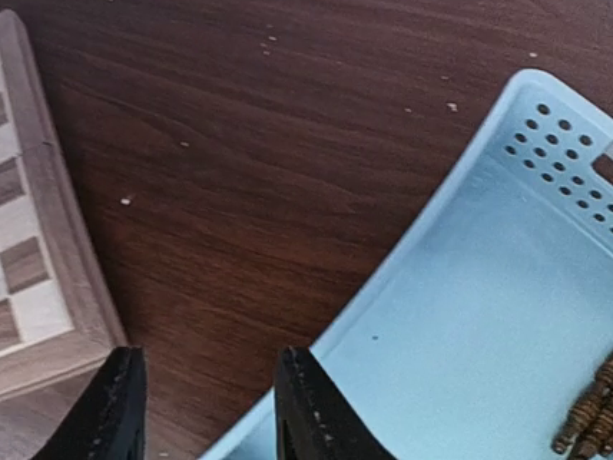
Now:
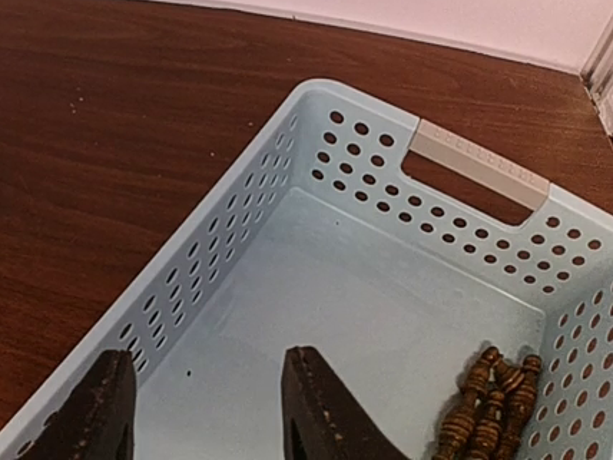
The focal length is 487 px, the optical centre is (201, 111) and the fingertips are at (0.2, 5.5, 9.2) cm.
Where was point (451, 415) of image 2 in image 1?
[581, 400]
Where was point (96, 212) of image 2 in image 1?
[296, 169]
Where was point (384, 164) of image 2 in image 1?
[577, 158]
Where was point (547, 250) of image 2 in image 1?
out of view
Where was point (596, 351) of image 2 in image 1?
out of view
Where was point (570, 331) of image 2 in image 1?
out of view
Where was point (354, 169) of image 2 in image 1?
[547, 155]
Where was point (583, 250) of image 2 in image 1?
out of view
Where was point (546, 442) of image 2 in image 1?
out of view
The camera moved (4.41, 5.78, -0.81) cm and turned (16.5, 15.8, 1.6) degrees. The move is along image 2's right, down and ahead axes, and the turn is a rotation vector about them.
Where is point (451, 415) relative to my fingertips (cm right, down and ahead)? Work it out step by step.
In image 1: (581, 400)
Lens distortion: too large to triangulate
Estimated depth ≈ 18.8 cm
Right of the camera ≈ 12.5 cm
Down from the camera ≈ 15.2 cm
From the fingertips = (right, down, depth) - fingertips = (12.5, 15.2, 18.8) - (0.2, 5.5, 9.2) = (12.3, 9.7, 9.6) cm
Between the fingers? no
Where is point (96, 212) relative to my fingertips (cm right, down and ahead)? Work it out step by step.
In image 1: (296, 169)
Lens distortion: small
Without the rotation = (296, 169) rotated by (-16.5, -15.8, -1.6) degrees = (165, 318)
Shift in y = 318 - 212 = 106 px
Pixels from centre = 318 - 111 = 207 px
Depth = (focal length · move down - pixels from centre · move ahead) / shift = (487 · 5.78 - 207 · (-0.81)) / 106 = (2814.86 - (-167.67)) / 106 = 2982.53 / 106 = 28.1 cm
Right of the camera ≈ -6.3 cm
Down from the camera ≈ 6.0 cm
From the fingertips = (right, down, depth) - fingertips = (-6.3, 6.0, 28.1) - (0.2, 5.5, 9.2) = (-6.5, 0.5, 18.9) cm
Between the fingers? no
